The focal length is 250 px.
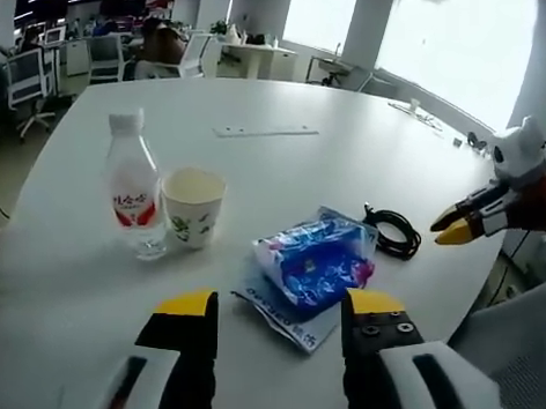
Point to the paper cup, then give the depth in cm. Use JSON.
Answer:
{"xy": [192, 207], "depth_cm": 24.4}

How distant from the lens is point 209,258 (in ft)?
0.94

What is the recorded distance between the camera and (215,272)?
0.27 m

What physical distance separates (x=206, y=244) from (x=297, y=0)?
16.415 ft

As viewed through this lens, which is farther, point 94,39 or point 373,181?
point 94,39

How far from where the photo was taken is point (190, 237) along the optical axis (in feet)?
0.90

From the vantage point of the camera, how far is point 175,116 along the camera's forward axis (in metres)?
0.58

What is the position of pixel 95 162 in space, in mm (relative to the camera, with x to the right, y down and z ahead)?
(-341, -73, 374)

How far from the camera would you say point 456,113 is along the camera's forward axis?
1888 mm

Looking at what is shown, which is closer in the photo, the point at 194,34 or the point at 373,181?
the point at 373,181

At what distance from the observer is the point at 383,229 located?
391 millimetres

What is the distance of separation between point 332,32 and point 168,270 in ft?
13.36

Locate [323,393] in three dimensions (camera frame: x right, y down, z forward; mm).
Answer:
(46, 185, 182)

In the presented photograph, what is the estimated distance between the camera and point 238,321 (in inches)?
9.14

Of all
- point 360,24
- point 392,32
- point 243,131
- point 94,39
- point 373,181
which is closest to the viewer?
point 373,181

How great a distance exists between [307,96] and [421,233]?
2.652 feet

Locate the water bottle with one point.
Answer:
[132, 186]

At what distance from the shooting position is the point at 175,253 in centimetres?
28.0

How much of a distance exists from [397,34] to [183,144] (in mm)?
3077
